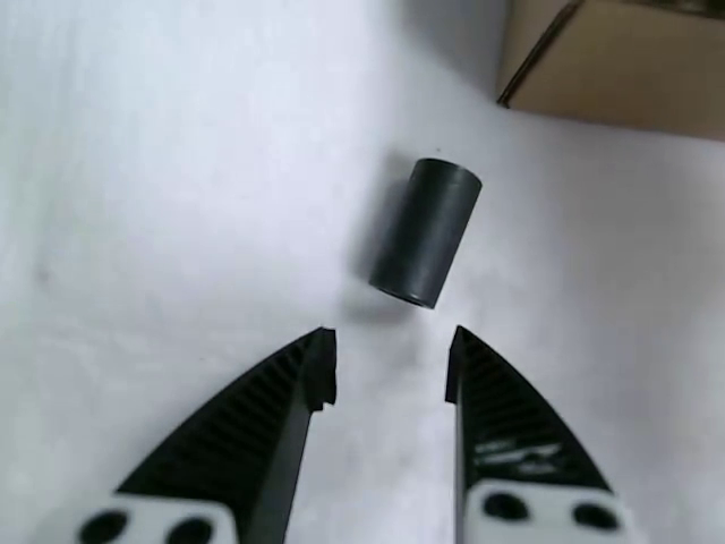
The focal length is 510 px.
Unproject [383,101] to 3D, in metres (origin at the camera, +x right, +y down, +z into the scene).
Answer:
(0.007, -0.058, 0.173)

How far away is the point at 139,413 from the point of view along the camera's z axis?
16.0cm

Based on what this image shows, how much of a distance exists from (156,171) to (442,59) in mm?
102

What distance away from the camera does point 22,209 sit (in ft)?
0.547

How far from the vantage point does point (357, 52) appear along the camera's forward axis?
0.575 ft

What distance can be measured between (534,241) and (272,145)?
3.60 inches

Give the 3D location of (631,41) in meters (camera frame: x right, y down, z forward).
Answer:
(0.068, -0.058, 0.129)

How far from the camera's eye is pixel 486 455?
0.293 ft

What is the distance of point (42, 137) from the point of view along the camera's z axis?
6.68 inches

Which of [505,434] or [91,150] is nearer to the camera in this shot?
[505,434]

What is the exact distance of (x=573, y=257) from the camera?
0.543ft

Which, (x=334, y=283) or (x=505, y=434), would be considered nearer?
(x=505, y=434)

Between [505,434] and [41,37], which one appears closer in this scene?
[505,434]

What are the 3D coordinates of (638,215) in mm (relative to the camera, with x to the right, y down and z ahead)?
(90, -19, 168)

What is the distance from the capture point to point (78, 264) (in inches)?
6.48

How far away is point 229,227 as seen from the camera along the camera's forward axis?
0.547ft

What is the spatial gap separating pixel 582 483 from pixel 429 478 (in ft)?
0.274

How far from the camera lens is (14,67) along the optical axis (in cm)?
17.3

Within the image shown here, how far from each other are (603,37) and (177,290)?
140mm

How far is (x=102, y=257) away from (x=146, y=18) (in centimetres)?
8.4

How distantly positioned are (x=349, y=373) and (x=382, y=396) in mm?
13
